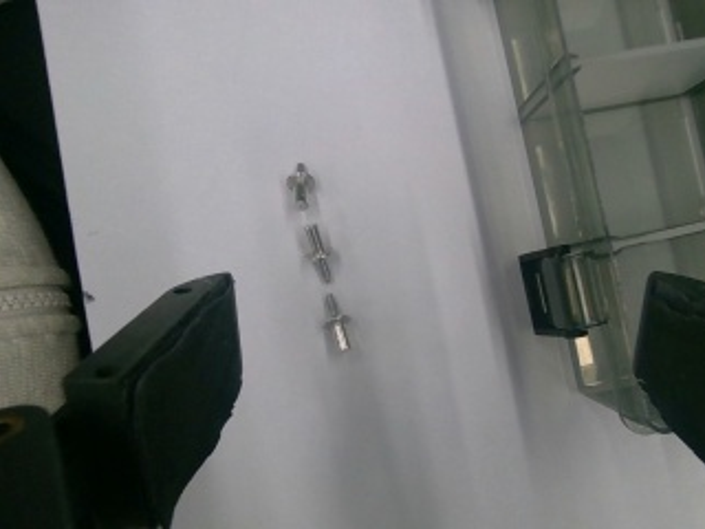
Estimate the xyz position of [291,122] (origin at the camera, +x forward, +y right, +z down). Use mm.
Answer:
(160, -20, -47)

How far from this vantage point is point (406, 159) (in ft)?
0.525

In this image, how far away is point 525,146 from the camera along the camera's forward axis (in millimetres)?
160

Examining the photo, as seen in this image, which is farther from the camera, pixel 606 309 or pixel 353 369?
pixel 353 369

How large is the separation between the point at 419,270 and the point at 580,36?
10.0cm

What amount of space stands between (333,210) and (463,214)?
0.143ft

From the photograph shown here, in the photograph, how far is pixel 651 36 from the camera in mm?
161

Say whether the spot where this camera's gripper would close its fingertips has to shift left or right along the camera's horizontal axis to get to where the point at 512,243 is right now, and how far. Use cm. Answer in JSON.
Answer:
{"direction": "right", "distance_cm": 3.6}

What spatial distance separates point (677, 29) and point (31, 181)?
285mm

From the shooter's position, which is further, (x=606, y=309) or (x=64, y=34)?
(x=64, y=34)

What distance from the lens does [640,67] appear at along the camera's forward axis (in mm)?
127

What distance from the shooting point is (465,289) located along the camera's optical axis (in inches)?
6.23

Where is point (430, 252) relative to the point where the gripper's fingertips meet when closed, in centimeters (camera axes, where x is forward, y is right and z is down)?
(4.8, 0.8, -1.1)

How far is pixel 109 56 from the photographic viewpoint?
16.1 cm

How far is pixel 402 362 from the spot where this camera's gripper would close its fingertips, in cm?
5.3

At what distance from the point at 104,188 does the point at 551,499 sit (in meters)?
0.179

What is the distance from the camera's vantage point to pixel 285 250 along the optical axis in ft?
0.520

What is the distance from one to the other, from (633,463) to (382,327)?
3.89 inches

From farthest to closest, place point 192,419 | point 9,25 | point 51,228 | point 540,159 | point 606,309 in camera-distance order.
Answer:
point 9,25 → point 51,228 → point 540,159 → point 606,309 → point 192,419

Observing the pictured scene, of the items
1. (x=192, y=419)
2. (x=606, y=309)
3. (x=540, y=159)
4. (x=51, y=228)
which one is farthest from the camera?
(x=51, y=228)

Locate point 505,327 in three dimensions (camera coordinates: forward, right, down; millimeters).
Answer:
(158, 52, 21)

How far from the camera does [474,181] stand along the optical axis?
160mm

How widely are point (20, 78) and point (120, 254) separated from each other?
0.530 ft

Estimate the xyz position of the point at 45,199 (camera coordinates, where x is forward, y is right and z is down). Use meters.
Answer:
(0.241, -0.146, -0.031)

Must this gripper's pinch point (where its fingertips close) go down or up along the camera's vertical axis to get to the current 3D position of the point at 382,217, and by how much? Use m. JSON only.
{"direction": "up", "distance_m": 0.022}

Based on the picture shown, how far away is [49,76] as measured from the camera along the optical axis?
0.161 m
